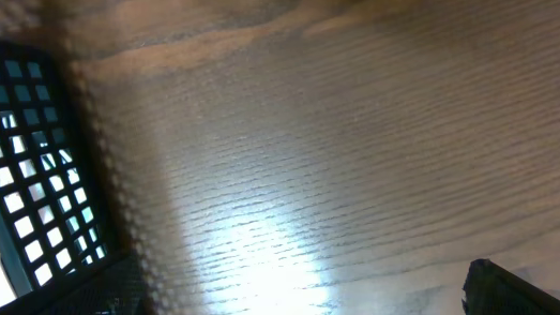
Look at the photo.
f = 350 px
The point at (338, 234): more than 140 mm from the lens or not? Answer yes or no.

yes

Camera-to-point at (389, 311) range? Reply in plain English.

The camera is 235 mm from the point at (389, 311).

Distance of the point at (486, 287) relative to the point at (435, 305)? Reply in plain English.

Somewhere around 173 mm.

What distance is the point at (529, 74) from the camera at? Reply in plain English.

The camera is 194 mm from the point at (529, 74).

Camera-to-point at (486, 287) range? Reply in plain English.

83 mm from the camera.

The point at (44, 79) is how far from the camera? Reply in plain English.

Roughly 202 mm.

